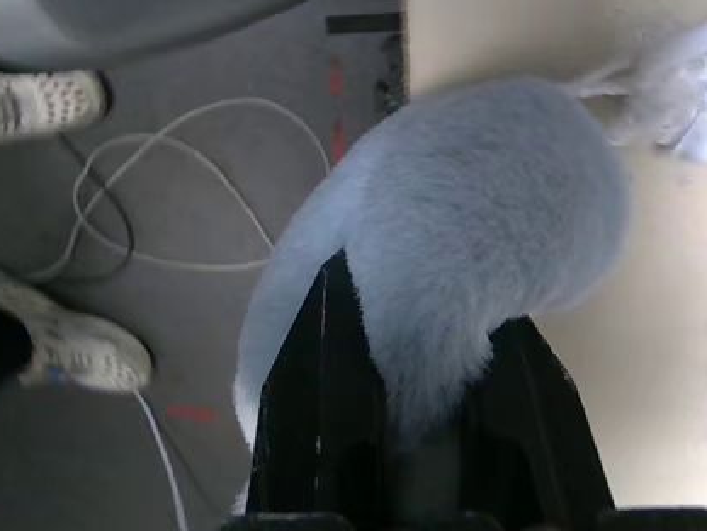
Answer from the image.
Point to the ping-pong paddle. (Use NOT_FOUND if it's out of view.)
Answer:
NOT_FOUND
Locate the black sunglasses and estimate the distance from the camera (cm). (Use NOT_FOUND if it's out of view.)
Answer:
NOT_FOUND
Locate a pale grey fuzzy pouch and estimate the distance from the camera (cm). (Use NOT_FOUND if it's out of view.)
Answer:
x=442, y=213, 10cm
